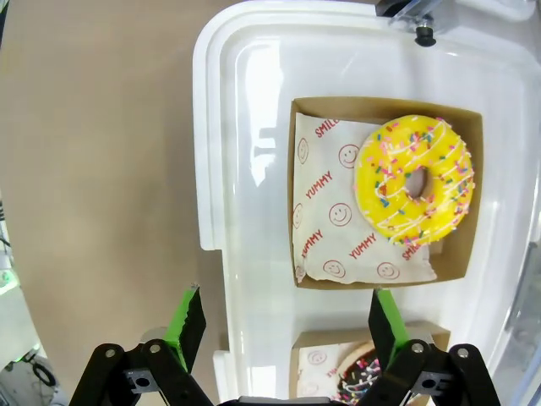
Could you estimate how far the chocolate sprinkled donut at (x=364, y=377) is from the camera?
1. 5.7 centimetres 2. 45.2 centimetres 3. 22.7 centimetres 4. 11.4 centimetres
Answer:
3.
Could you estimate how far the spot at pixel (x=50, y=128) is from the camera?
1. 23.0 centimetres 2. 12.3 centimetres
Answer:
1.
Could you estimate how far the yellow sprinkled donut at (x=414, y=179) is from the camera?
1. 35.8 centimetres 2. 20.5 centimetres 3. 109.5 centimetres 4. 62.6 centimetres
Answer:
2.
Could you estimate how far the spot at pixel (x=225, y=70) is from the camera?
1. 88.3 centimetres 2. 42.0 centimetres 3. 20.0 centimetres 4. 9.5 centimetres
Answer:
3.
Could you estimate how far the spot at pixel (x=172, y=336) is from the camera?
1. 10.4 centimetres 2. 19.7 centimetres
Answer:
1.
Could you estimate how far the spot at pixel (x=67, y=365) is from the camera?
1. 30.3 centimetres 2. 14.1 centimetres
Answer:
1.
